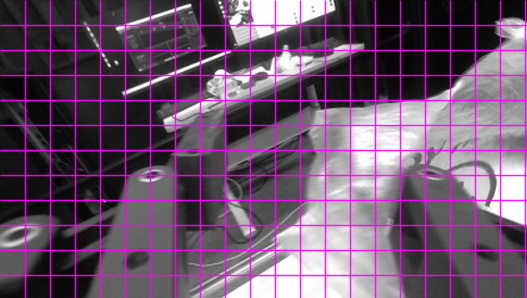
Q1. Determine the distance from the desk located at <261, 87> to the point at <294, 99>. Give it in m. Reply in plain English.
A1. ~0.64 meters

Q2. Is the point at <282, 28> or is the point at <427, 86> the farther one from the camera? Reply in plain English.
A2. Farther: the point at <282, 28>

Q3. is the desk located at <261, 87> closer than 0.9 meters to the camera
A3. No

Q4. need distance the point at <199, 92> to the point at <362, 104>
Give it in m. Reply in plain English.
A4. My estimate is 1.55 meters.

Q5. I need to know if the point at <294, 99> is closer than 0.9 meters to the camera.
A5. No

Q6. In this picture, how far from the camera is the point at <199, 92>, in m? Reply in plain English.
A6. I'd say 1.39 meters.

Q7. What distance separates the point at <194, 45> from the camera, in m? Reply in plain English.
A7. Around 1.38 meters.

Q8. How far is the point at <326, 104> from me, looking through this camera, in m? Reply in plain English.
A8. Depth: 2.20 meters.

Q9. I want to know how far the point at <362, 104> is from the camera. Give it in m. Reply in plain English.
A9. Depth: 2.37 meters.

